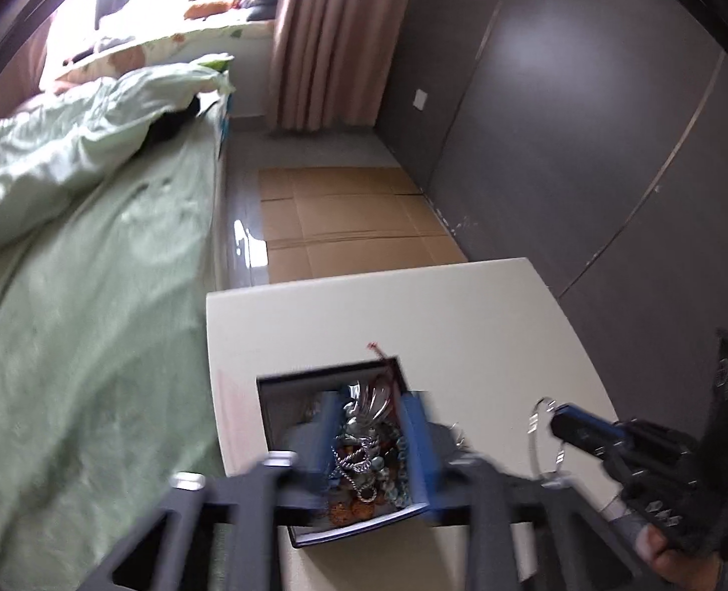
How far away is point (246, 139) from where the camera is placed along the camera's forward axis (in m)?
1.357

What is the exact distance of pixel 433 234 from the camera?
3.659ft

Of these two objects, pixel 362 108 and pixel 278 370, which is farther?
pixel 362 108

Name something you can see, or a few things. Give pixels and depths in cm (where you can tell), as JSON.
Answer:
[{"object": "open black jewelry box", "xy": [274, 398], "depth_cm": 20.7}, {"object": "hoop", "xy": [534, 438]}, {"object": "dark wall", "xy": [594, 149], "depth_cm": 51.9}, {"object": "silver pendant necklace", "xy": [369, 408]}]

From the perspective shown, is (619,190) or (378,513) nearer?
(378,513)

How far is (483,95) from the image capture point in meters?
0.815

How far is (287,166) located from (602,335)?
1311 millimetres

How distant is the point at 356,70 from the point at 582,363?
1.548 m

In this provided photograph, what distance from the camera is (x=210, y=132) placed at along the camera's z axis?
0.560m

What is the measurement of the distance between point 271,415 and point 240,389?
49mm

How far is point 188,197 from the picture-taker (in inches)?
15.32

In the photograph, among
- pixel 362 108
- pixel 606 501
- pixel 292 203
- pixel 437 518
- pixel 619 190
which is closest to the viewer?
pixel 437 518

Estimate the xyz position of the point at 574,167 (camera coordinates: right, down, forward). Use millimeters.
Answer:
(518, -334, 590)

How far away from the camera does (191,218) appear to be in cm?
36.5

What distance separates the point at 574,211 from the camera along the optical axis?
0.620 meters

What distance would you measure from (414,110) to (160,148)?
111.1 cm

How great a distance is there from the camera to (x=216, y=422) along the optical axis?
21.9cm

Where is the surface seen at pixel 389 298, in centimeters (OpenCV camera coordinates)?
(2.7, 0.4, 32.4)
